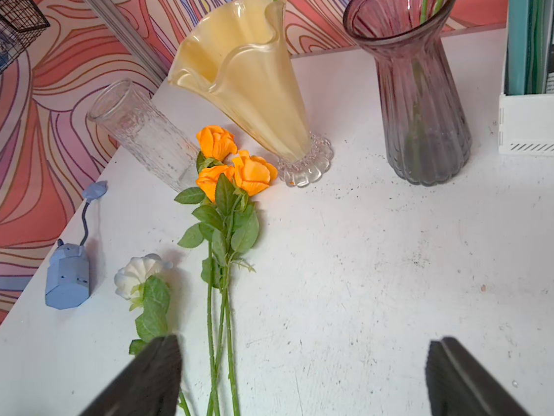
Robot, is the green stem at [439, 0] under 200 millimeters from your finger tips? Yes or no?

No

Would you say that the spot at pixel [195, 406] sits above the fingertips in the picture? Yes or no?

No

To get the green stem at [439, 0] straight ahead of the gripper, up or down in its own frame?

Up

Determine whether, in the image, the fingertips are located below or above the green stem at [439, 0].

Below

